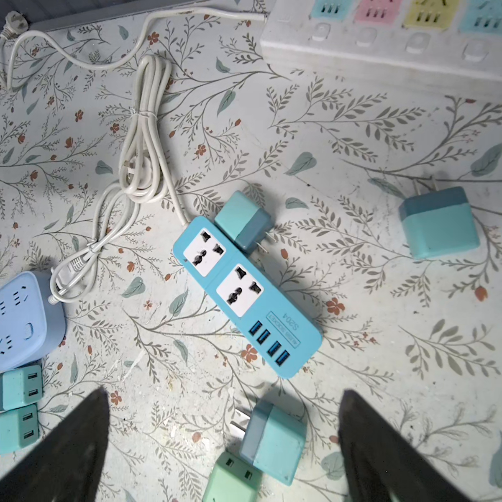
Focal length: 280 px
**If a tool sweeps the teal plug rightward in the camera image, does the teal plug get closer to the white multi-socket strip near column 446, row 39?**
Yes.

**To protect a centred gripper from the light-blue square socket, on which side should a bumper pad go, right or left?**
Left.

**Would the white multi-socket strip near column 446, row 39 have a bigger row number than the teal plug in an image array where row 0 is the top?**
No.

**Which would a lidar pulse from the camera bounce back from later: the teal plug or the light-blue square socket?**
The light-blue square socket.

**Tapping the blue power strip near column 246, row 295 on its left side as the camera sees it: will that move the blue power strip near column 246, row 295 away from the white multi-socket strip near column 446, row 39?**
No.

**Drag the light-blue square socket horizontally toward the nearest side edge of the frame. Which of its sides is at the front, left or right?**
Left.

